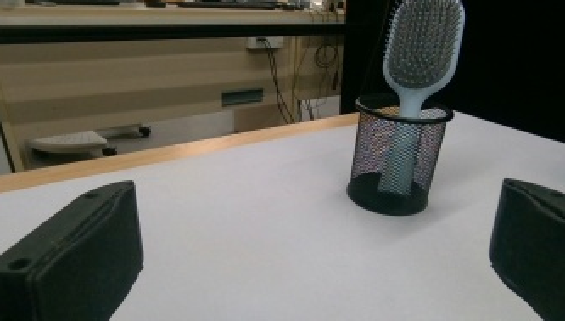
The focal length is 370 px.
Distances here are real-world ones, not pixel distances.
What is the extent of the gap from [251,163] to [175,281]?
213 millimetres

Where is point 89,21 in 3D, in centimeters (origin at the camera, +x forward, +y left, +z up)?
(117.4, 61.9, 44.5)

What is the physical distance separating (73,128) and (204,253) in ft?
4.18

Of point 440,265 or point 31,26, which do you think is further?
point 31,26

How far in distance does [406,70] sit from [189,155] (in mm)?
299

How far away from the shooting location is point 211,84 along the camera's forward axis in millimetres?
1557

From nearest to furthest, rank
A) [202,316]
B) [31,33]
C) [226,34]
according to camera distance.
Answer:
[202,316] < [31,33] < [226,34]

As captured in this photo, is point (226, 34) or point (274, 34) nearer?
point (226, 34)

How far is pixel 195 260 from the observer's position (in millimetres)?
282

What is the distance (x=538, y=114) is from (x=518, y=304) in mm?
866

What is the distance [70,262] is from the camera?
2.45 inches

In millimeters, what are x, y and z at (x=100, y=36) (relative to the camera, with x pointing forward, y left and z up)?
(991, 491, 334)

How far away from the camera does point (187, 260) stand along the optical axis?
28.1 centimetres

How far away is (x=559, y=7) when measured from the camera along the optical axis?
34.16 inches

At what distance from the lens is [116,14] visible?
122.3cm

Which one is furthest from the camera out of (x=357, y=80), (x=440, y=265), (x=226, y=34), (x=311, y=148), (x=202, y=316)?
(x=357, y=80)

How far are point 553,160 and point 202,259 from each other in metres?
0.49

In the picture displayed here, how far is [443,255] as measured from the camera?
30.3 centimetres

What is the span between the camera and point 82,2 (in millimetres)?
1427

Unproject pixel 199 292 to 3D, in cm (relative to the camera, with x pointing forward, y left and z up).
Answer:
(25.1, 5.8, -9.2)

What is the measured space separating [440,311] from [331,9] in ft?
5.77

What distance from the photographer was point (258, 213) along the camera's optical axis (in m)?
0.35

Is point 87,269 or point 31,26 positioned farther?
point 31,26
